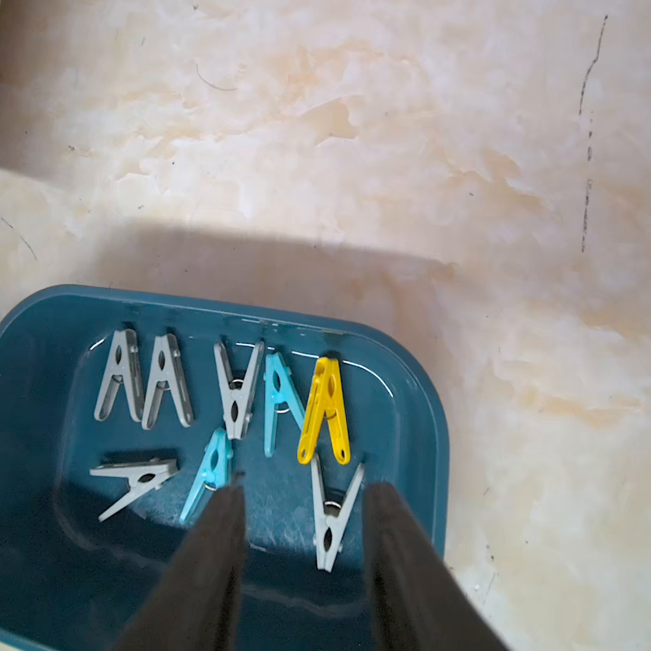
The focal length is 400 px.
For avoiding the teal-blue clothespin at x=280, y=388, which lateral direction is correct for the gripper?
right
What should the robot do to move the yellow clothespin at x=324, y=405 to where the teal-blue clothespin at x=280, y=388 is? Give the distances along the camera's left/right, up/down and forward/back. (Unit: cm) Use signs: + is right and up and forward.
-2.6, +0.7, +1.2
